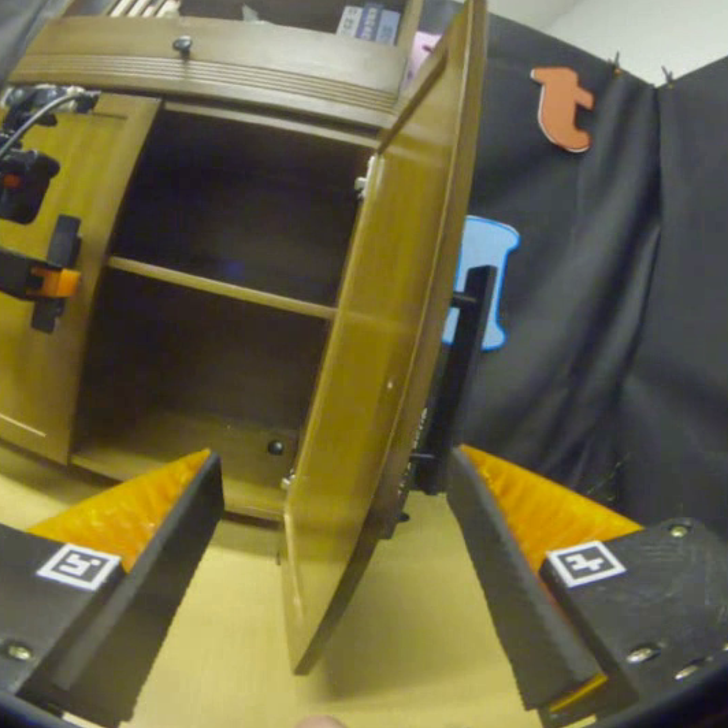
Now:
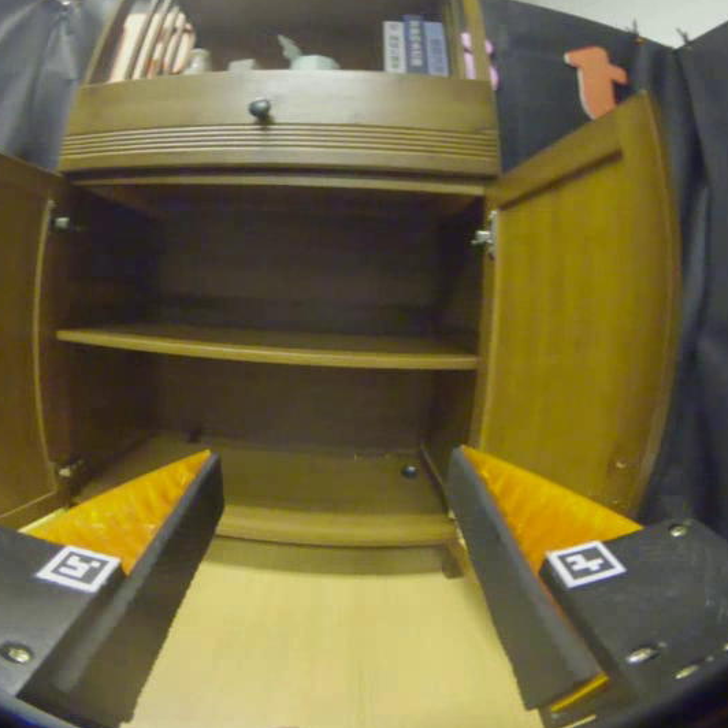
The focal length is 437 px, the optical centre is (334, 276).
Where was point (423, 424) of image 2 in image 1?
[298, 401]
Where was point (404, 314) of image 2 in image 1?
[302, 285]
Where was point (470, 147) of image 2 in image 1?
[368, 101]
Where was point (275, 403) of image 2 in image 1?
[159, 356]
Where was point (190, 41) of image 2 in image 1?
[174, 7]
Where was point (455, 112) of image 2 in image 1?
[365, 71]
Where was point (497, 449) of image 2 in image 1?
[329, 406]
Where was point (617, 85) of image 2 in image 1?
[581, 108]
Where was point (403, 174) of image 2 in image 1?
[294, 115]
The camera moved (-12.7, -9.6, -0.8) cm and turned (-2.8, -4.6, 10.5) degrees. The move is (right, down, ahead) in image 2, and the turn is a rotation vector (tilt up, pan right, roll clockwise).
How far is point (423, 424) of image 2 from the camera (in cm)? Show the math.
Match in image 1: (298, 401)
Lens distortion: too large to triangulate
Depth by eye ≈ 83.5 cm
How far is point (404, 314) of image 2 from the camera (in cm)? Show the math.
Match in image 1: (302, 285)
Lens distortion: small
Without the rotation = (302, 285) rotated by (2.8, 4.6, -10.5) degrees = (337, 266)
Shift in x = 337 − 404 = -67 px
Pixels from centre = 337 − 334 = 3 px
Depth = (focal length × move right − pixels from centre × move ahead) ÷ shift = (437 × (-12.7) − 3 × (-0.8)) ÷ (-67) = (-5549.9 − (-2.4)) ÷ (-67) = -5547.5 ÷ (-67) = 82.8 cm
